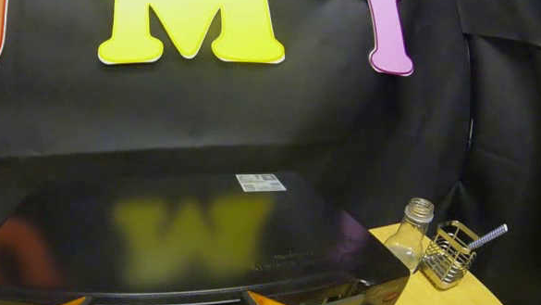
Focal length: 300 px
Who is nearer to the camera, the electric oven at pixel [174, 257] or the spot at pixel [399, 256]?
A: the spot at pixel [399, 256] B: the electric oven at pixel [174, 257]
B: the electric oven at pixel [174, 257]
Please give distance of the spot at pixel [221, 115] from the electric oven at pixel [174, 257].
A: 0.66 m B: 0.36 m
B: 0.36 m
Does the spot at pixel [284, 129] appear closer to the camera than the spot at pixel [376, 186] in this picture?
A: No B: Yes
B: Yes
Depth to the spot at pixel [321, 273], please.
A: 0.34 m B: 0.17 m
B: 0.17 m
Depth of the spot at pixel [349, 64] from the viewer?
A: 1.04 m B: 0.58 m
B: 0.58 m
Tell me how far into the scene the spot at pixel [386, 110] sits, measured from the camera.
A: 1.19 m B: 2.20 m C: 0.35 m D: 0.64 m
D: 0.64 m
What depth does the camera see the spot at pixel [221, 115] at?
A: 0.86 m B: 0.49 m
B: 0.49 m
